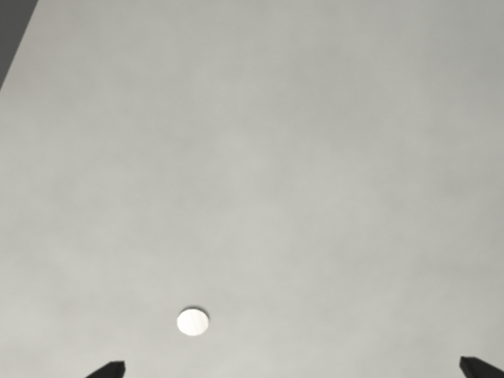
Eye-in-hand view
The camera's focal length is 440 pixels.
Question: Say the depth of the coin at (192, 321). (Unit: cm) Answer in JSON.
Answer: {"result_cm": 28.2}

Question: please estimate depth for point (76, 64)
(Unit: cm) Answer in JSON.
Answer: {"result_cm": 22.7}

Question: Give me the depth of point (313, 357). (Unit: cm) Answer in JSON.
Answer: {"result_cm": 29.8}

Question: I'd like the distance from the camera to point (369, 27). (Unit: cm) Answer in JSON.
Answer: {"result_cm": 22.5}

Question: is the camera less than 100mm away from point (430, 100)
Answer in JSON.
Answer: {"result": false}

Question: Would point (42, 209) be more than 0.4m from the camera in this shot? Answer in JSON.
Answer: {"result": false}

